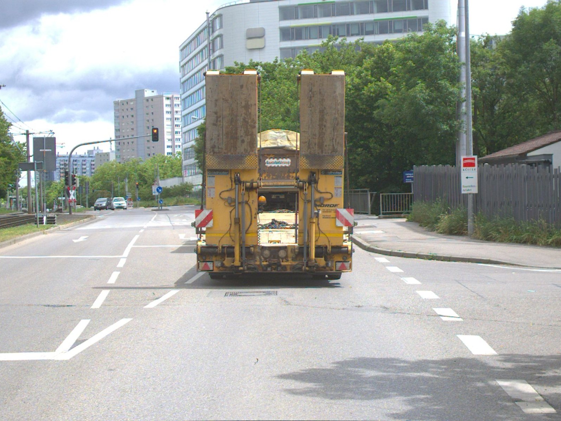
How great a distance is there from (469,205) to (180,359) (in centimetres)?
2401

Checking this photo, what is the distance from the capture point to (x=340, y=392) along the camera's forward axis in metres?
9.27

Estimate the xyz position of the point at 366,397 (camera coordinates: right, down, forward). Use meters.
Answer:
(0.65, 1.40, 9.04)

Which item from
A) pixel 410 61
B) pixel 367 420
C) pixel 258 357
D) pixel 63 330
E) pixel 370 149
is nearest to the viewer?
pixel 367 420

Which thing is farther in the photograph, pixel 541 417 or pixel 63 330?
pixel 63 330

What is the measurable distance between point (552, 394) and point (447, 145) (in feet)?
146

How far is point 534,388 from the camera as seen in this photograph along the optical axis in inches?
376

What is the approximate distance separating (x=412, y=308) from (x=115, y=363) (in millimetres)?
6407

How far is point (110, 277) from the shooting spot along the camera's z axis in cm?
2168

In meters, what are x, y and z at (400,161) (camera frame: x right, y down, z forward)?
(6.15, -2.48, 61.59)

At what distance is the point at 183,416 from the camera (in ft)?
27.0

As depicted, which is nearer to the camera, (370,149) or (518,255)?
(518,255)

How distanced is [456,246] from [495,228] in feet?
7.16

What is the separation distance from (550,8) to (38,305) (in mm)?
41590

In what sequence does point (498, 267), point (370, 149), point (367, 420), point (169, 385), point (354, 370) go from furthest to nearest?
point (370, 149) → point (498, 267) → point (354, 370) → point (169, 385) → point (367, 420)

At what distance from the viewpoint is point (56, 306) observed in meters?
16.0

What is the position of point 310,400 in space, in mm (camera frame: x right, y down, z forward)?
(221, 1383, 8803)

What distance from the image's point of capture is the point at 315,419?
8.21 meters

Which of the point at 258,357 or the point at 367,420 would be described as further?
the point at 258,357

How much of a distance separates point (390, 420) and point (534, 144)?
146ft

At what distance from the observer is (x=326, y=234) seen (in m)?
18.9

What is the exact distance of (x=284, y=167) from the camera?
30060 mm

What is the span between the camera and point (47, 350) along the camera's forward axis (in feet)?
37.4
